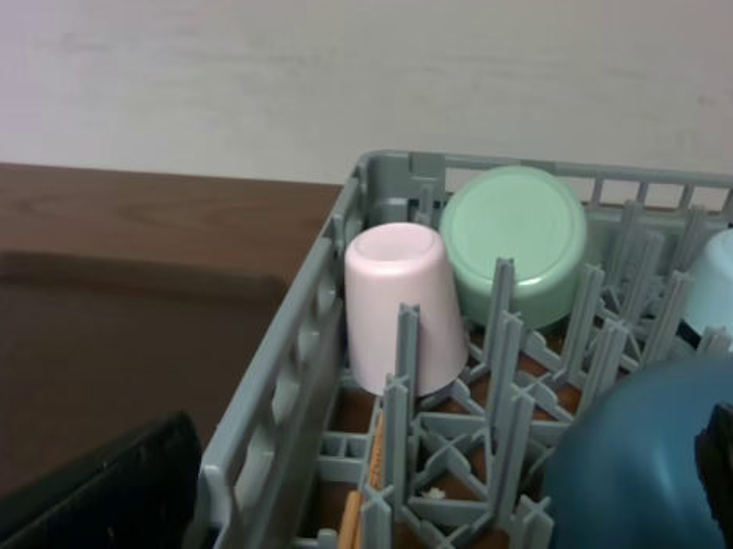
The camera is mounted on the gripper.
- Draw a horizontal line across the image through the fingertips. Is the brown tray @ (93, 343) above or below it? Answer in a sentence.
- The brown tray @ (93, 343) appears above the fingertips in the image.
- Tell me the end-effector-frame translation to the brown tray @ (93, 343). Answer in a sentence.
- The fingertips will meet the brown tray @ (93, 343) after a gripper-frame move of 0.241 metres left, 0.124 metres down and 0.221 metres forward.
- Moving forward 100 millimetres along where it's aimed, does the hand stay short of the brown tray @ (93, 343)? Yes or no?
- yes
